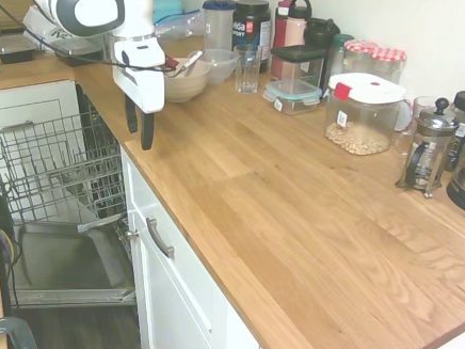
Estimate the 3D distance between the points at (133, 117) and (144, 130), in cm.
9.5
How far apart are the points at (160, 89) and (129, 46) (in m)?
0.092
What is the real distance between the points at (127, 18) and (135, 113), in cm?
22.8
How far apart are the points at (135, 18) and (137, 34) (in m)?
0.027
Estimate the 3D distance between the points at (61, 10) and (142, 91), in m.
0.180
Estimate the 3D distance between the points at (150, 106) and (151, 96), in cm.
1.8
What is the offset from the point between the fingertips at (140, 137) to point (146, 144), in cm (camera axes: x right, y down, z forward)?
1.9, 1.7, -4.1
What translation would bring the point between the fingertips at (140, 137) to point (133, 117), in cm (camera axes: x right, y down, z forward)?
-1.7, -4.2, 1.9
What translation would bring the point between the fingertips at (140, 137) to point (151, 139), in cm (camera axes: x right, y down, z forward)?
3.0, 0.6, -4.3
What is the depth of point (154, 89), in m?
0.721
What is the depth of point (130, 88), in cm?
78.3
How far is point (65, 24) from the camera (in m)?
0.656
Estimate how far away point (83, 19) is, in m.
0.653
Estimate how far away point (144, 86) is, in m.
0.712
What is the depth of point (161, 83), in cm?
72.5
